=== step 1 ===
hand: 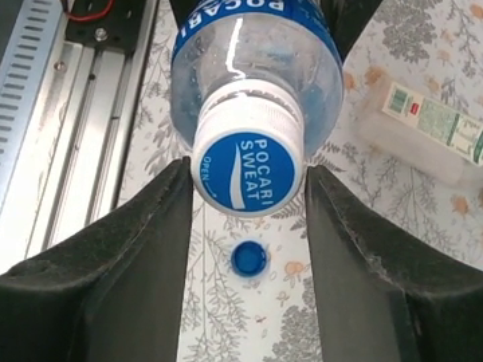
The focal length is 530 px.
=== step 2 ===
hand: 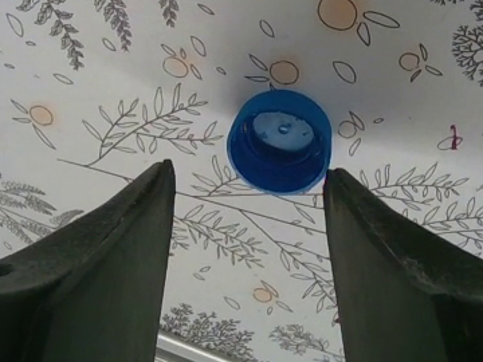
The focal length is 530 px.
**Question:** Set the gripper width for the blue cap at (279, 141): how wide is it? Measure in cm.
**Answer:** I'd estimate 3.1 centimetres.

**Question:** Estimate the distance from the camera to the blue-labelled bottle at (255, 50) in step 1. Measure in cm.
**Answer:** 16.6 centimetres.

